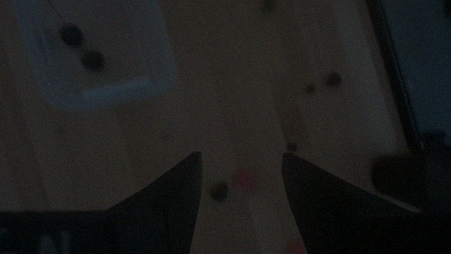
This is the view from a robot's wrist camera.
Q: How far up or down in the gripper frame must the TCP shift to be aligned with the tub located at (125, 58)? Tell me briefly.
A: Target offset 3.5 cm up.
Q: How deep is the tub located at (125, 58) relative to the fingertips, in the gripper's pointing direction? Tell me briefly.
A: That'd be 20.5 cm.
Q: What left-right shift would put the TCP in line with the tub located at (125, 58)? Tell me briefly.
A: Should be 13.8 cm left.
